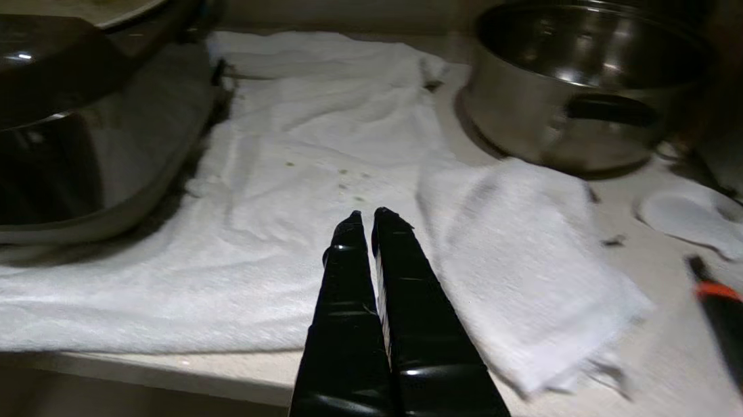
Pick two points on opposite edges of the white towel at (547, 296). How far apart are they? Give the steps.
True span: about 20.4 cm
Opposite edges: (476, 168), (590, 373)
Span in the image = sqrt((590 - 476)^2 + (373 - 168)^2) = 235 px
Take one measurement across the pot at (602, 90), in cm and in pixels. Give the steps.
True span: about 21.3 cm
Opposite edges: (474, 60), (679, 109)
Span in the image = sqrt((679 - 474)^2 + (109 - 60)^2) = 211 px
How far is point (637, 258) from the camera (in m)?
0.43
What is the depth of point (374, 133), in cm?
54.1
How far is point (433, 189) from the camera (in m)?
0.43
